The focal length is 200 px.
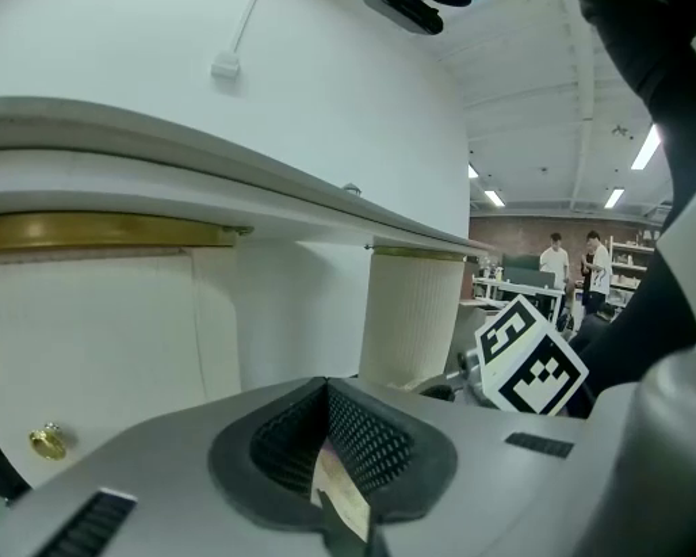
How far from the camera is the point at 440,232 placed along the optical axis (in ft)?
1.03

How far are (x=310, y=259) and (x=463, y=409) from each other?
2.324ft

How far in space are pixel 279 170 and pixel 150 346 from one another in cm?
15.0

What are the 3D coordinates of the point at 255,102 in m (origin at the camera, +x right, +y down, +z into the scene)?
(-0.297, -0.591, 0.512)

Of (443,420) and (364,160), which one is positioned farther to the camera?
(364,160)

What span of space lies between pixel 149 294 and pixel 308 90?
900 mm

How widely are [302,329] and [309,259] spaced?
272 mm

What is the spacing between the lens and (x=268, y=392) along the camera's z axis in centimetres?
8.5

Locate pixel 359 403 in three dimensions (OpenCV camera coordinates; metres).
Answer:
(0.006, 0.054, 0.080)

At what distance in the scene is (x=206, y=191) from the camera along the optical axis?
0.08 meters

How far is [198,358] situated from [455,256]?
1.813ft

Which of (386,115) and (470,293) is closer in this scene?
(386,115)

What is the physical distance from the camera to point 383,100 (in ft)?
2.81

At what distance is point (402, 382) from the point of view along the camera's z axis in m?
0.54

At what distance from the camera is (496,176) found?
3.46 m

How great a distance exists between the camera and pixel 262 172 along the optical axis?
9.4 cm

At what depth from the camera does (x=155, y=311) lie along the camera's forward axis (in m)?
0.11

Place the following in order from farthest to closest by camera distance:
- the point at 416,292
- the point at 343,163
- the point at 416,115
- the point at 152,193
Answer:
the point at 416,115 → the point at 343,163 → the point at 416,292 → the point at 152,193

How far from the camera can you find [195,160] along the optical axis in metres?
0.07

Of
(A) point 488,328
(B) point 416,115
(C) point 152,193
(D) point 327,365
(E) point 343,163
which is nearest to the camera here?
(C) point 152,193

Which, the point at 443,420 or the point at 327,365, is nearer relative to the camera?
the point at 443,420

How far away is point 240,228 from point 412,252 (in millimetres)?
412

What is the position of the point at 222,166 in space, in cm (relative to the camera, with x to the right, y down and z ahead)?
(-5.7, -5.3, 7.8)
